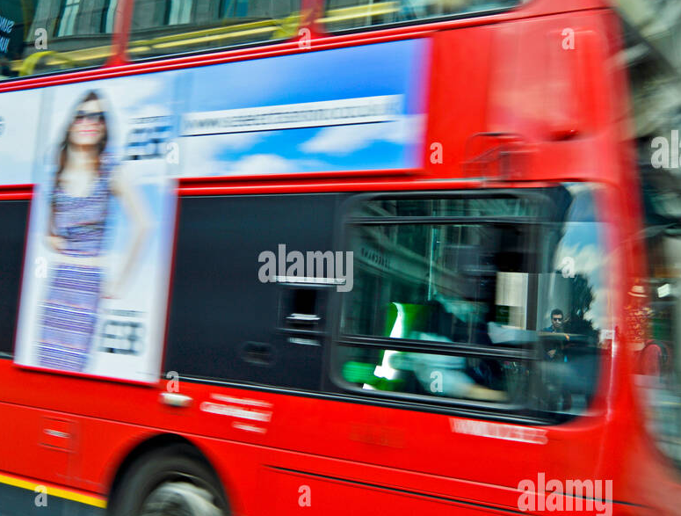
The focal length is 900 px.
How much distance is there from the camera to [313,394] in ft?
14.7

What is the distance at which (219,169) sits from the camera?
16.7ft

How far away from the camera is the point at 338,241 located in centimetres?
456

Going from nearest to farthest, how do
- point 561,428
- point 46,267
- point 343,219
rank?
point 561,428 → point 343,219 → point 46,267

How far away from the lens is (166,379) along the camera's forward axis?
16.7 ft

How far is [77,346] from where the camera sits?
5477 mm

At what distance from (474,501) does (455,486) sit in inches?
4.3

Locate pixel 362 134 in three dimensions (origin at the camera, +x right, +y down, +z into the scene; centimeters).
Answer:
(11, -62, 454)

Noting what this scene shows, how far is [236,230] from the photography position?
4.96 meters

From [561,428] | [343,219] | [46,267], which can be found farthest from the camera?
[46,267]

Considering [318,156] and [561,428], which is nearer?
[561,428]

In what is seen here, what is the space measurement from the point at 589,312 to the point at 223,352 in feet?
6.63

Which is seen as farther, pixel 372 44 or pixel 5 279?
pixel 5 279

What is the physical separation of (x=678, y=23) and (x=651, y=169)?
129 cm

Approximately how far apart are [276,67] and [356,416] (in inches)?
76.5

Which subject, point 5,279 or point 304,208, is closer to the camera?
point 304,208

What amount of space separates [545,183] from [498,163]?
0.79 ft

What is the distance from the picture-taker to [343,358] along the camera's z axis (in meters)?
4.44

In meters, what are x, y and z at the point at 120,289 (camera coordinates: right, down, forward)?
(-1.33, 0.19, 5.37)

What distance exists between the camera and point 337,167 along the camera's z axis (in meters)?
4.60

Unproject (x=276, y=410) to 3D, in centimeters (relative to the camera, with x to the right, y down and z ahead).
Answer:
(-33, 79, 461)

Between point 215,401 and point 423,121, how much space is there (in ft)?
6.13

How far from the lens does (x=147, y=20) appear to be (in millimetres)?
5571
